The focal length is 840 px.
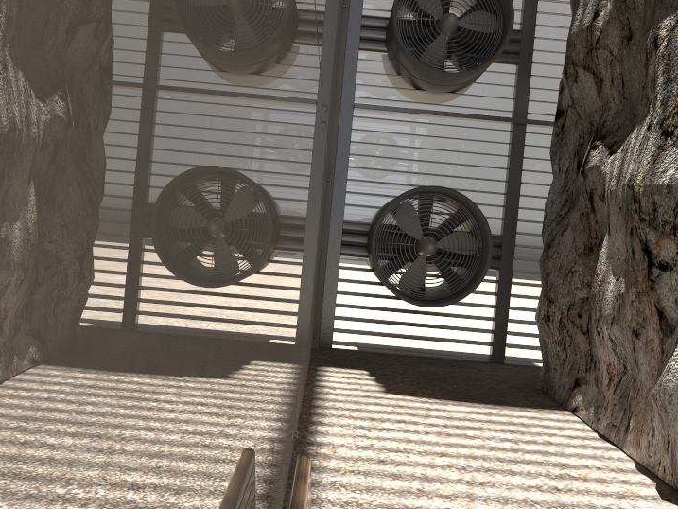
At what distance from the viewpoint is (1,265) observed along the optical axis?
1.24 feet

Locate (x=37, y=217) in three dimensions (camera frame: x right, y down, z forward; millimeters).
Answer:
(-151, -19, 419)

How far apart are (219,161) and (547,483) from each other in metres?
5.67

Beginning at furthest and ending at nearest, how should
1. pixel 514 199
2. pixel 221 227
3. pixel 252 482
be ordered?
pixel 514 199 → pixel 252 482 → pixel 221 227

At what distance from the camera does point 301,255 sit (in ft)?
13.4

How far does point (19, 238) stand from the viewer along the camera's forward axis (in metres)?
0.40

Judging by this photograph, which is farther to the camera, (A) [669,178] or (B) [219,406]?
(A) [669,178]

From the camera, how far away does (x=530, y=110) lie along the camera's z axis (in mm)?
12465

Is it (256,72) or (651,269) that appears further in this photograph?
(651,269)

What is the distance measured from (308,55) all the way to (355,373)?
25.1 feet

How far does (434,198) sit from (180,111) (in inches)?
422

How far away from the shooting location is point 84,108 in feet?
1.57

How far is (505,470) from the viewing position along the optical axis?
641 centimetres

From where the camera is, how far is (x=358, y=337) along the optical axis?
12.5 metres

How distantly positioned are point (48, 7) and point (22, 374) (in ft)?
0.59

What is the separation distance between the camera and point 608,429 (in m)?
7.84

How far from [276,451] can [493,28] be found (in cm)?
913

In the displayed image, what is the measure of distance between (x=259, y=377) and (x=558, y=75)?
37.3ft

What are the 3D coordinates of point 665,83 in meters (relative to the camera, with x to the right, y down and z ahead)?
(2.76, -1.44, 7.05)

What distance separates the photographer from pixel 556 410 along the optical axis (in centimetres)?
910

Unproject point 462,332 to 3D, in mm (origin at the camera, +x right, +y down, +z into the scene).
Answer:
(1851, 1166, 12529)

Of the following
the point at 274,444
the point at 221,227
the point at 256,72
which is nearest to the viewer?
the point at 221,227

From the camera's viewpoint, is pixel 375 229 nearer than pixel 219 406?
No
